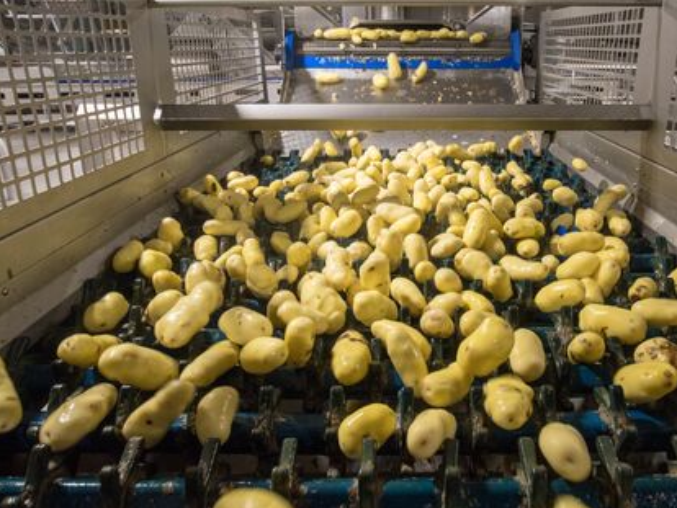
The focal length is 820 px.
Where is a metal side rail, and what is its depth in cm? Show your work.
Pixel: (404, 118)
Edge pixels: (154, 118), (650, 118)
Apparent span = 650 − 154 = 496 px
Actual span ≈ 97.8 cm
Distance = focal length × actual span ÷ apparent span = 820 × 97.8 ÷ 496 = 161.7 cm
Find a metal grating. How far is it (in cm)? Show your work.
Pixel: (591, 54)
Edge pixels: (550, 100), (633, 8)
Apparent span = √((633 − 550)² + (100 − 8)²) = 124 px
Actual span ≈ 32.1 cm
Distance = focal length × actual span ÷ apparent span = 820 × 32.1 ÷ 124 = 212.3 cm
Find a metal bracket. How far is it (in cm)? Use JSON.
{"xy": [118, 503], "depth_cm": 83.5}
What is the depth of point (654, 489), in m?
0.850
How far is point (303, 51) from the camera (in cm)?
286.5
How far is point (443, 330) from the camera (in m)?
1.110
